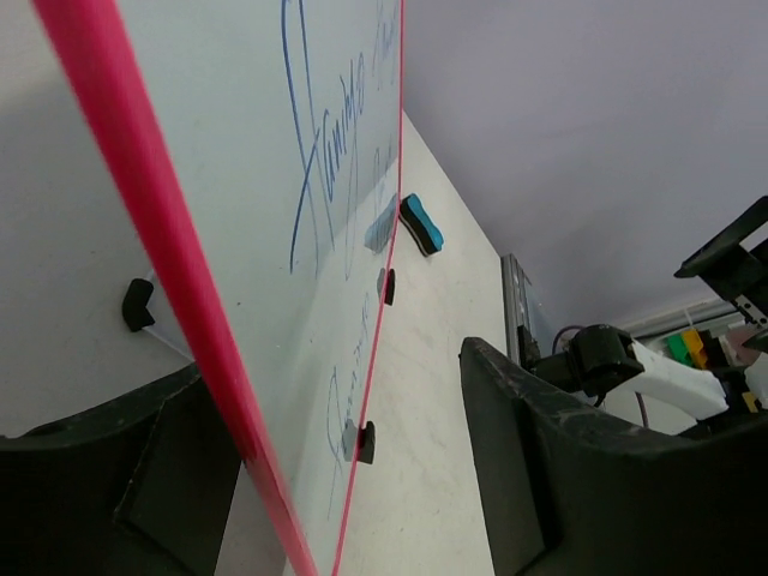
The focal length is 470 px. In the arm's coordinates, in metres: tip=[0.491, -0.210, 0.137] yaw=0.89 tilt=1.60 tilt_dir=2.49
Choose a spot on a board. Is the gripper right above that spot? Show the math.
Board: at (244, 119)
Where the gripper would land: (319, 362)
Error right in the picture ≈ -0.076 m
Error up in the picture ≈ -0.008 m (as if seen from straight overhead; perspective puts the point's pixel above the landing spot)
Picture right, in the arm's axes = (cos(yaw), sin(yaw)) = (cos(0.89), sin(0.89)) = (0.629, 0.777)
Picture up, in the arm's axes = (-sin(yaw), cos(yaw)) = (-0.777, 0.629)
Move = error right · picture right + error up · picture up = -0.076 · (0.629, 0.777) + (-0.008) · (-0.777, 0.629) = (-0.042, -0.064) m
Target = tip + move = (0.491, -0.210) + (-0.042, -0.064) = (0.449, -0.274) m
Length of the move = √((-0.042)² + (-0.064)²) = 0.077 m
Lined up (within 0.02 m)? 0.077 ≥ 0.02, so no
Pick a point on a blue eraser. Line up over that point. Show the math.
Blue eraser: at (425, 233)
Where the gripper would land: (319, 362)
Error right in the picture ≈ 0.228 m
Error up in the picture ≈ 0.330 m
Picture right, in the arm's axes = (cos(yaw), sin(yaw)) = (cos(0.89), sin(0.89)) = (0.629, 0.777)
Picture up, in the arm's axes = (-sin(yaw), cos(yaw)) = (-0.777, 0.629)
Move = error right · picture right + error up · picture up = 0.228 · (0.629, 0.777) + 0.330 · (-0.777, 0.629) = (-0.113, 0.385) m
Target = tip + move = (0.491, -0.210) + (-0.113, 0.385) = (0.378, 0.175) m
Length of the move = √((-0.113)² + 0.385²) = 0.401 m
Already lined up (within 0.02 m)? 0.401 ≥ 0.02, so no
